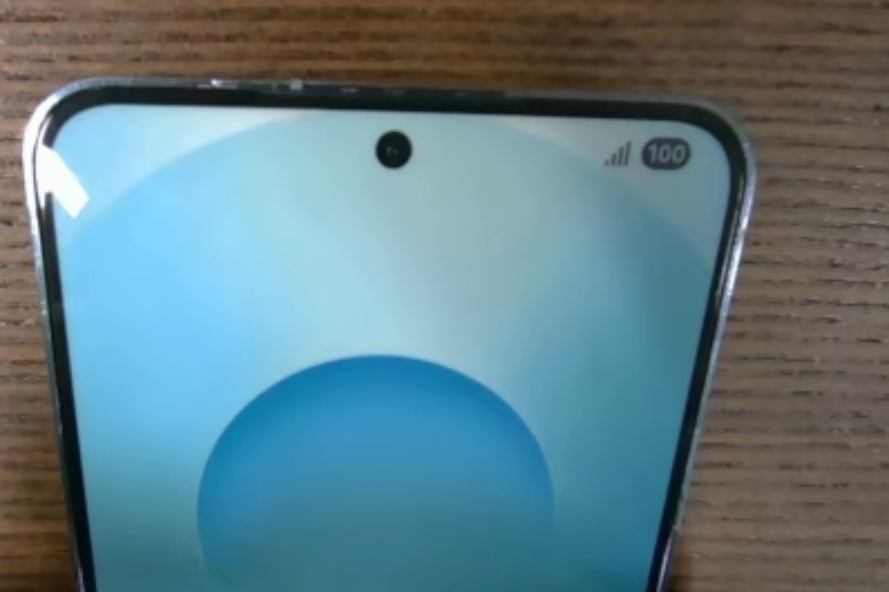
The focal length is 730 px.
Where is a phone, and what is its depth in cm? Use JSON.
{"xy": [387, 284], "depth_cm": 7.5}
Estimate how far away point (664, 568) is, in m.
0.091
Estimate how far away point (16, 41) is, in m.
0.074
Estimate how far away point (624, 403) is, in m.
0.081
